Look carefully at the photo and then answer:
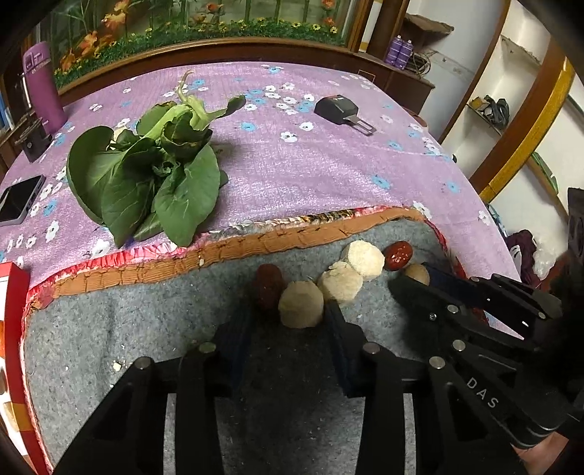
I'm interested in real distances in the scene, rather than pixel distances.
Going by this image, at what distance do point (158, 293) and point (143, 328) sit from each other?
2.4 cm

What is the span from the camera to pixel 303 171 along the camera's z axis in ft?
0.65

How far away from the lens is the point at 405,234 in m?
0.16

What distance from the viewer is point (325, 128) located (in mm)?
244

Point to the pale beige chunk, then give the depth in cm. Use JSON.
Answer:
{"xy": [300, 303], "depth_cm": 11.1}

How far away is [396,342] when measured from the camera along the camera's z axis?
0.411 ft

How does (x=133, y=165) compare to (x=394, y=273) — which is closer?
(x=133, y=165)

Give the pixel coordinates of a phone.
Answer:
(18, 199)

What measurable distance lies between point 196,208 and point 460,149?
1417 mm

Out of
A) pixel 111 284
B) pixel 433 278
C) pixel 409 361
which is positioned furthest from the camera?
pixel 433 278

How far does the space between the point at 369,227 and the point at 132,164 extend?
0.16 meters

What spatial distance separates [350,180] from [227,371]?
0.19 meters

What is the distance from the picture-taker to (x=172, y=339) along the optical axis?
4.15 inches

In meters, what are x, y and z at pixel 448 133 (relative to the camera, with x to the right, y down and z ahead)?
(0.817, -0.587, 0.836)

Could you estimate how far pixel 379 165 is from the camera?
0.733ft

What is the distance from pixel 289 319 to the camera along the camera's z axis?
4.38 inches

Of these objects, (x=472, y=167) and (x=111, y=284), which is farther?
(x=472, y=167)

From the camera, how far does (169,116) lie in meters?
0.17

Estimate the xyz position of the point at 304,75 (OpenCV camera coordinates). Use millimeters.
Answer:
(27, -319, 330)
